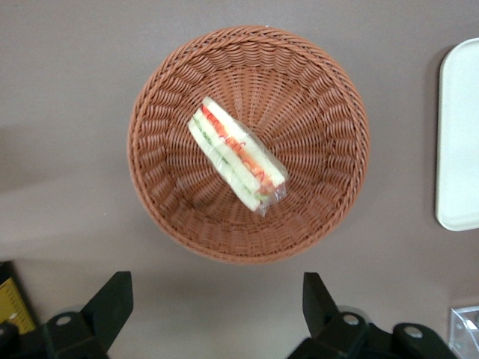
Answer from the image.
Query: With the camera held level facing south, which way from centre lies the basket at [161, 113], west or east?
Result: East
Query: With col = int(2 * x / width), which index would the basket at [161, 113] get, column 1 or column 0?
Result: Column 0
